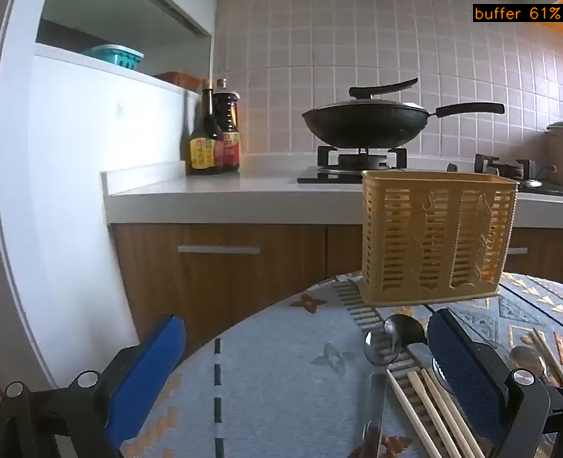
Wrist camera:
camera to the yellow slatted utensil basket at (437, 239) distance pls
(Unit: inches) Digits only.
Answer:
11.5
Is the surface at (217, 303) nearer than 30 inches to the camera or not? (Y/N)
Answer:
Y
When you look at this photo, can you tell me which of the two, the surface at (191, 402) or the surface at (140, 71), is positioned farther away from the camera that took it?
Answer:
surface at (140, 71)
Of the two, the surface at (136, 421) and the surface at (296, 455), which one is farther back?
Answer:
surface at (296, 455)
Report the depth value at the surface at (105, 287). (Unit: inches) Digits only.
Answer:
19.2
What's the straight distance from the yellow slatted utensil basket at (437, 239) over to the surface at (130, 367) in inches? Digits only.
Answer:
12.0
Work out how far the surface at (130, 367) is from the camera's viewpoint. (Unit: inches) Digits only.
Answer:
2.9
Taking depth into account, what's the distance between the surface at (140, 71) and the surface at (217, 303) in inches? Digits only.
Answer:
37.7
